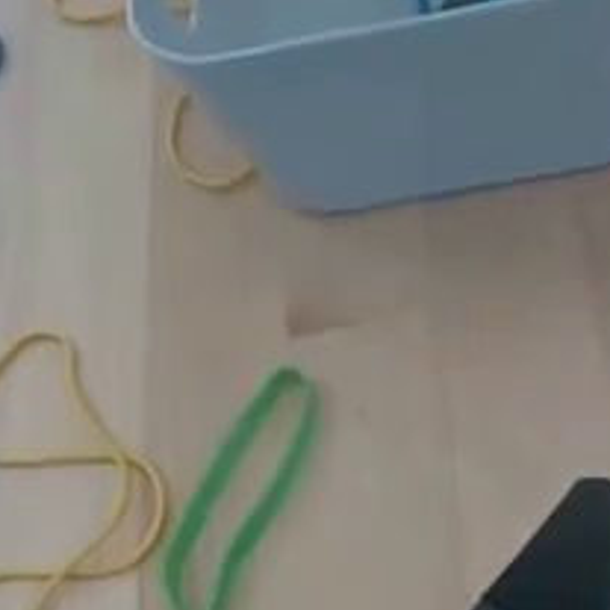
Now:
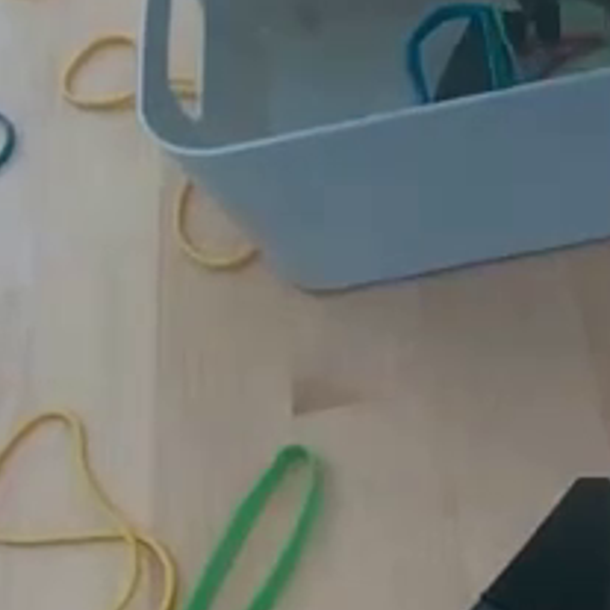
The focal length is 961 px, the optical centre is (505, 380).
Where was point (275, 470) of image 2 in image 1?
[268, 392]
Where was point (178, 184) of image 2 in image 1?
[172, 98]
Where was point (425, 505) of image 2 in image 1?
[421, 431]
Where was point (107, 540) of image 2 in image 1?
[98, 461]
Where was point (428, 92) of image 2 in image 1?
[433, 3]
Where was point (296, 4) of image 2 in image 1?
out of view
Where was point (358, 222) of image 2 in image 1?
[356, 140]
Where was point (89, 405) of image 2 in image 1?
[80, 325]
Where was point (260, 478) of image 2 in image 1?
[254, 402]
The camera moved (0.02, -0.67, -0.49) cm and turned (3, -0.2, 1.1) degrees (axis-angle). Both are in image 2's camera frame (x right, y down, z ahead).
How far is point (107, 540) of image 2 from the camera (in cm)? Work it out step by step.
Match in image 1: (98, 461)
Lens distortion: small
Without the rotation = (98, 461) rotated by (-3, 0.2, -1.1) degrees = (102, 520)
Disparity in y = 520 - 540 = -20 px
Pixels from centre = 520 - 380 = 140 px
Depth = (focal length × move down - pixels from centre × move ahead) / disparity = (961 × (-0.67) - 140 × (-0.49)) / (-20) = (-643.87 - (-68.6)) / (-20) = -575.27 / (-20) = 28.8 cm
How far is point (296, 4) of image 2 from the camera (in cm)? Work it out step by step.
Match in image 1: out of view, so can't triangulate
Depth by eye ≈ 36.2 cm
